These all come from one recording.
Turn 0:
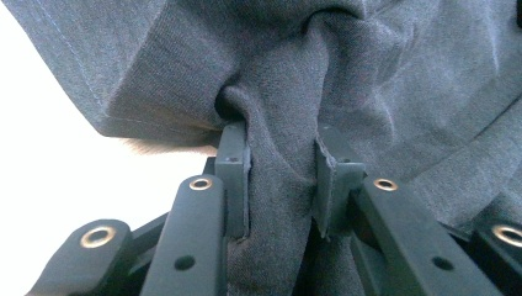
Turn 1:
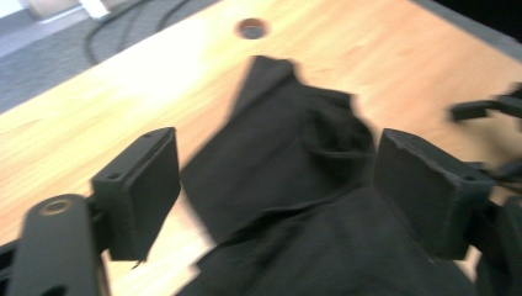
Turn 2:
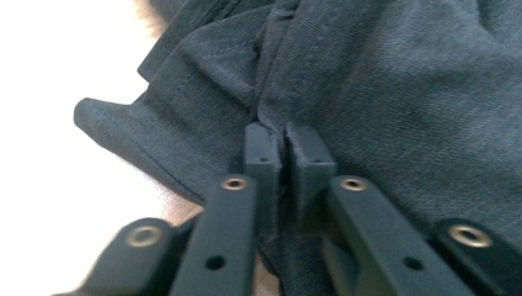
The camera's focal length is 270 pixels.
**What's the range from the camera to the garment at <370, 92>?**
around 94 mm

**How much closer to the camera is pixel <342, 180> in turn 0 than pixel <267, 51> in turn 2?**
29 mm

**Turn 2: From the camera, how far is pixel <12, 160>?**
around 105 mm

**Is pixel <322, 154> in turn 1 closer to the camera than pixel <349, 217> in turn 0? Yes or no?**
no

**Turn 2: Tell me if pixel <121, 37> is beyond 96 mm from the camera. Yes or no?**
yes

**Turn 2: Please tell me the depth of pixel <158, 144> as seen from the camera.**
around 105 mm

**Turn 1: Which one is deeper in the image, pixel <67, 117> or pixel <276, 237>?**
pixel <67, 117>

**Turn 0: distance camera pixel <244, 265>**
around 87 mm

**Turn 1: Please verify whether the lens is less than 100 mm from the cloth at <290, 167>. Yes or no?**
no

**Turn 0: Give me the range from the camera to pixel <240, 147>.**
around 88 mm

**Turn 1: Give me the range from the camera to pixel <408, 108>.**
around 348 mm

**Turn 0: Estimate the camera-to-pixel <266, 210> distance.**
around 89 mm

